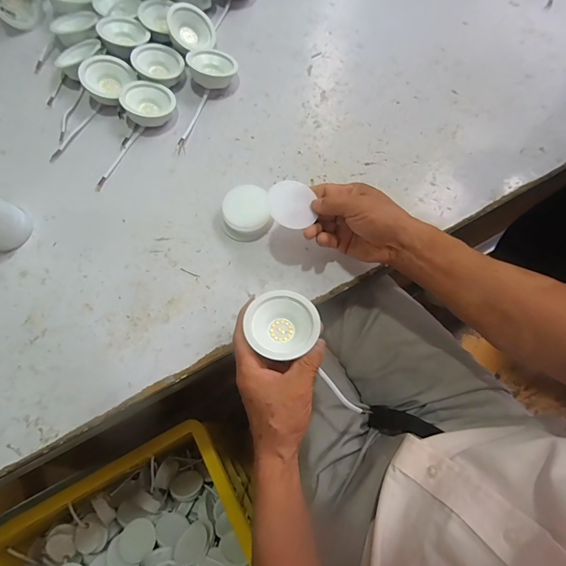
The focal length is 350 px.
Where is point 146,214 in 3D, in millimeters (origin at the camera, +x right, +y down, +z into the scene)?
(-173, -87, 447)

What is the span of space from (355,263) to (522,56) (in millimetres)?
454

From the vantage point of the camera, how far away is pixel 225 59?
519 mm

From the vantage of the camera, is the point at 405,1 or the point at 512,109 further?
the point at 405,1

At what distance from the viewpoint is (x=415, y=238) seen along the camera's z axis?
0.35m

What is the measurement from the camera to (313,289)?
0.42 m

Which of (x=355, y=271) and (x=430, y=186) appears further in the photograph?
(x=430, y=186)

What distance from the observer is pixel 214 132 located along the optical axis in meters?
0.49

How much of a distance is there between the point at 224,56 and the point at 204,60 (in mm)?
31

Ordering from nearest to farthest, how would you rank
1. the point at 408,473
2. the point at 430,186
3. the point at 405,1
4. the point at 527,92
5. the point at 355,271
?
the point at 408,473
the point at 355,271
the point at 430,186
the point at 527,92
the point at 405,1

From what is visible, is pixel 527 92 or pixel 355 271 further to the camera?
pixel 527 92

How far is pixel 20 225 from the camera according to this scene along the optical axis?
1.405ft

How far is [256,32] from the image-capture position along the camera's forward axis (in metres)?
0.57

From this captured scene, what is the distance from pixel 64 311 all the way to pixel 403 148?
1.569 ft

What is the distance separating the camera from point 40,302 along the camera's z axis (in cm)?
40.8

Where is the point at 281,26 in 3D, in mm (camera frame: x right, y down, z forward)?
(-3, -414, 568)

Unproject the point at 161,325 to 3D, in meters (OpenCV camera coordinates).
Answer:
(-0.139, 0.049, 0.401)

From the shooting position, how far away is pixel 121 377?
1.250 feet

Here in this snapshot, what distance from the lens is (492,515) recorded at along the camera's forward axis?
259 millimetres

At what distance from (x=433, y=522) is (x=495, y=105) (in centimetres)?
53.5

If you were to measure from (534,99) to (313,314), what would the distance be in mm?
480

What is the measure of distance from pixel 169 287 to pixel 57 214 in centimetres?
18.0

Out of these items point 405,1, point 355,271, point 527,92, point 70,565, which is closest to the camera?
point 355,271
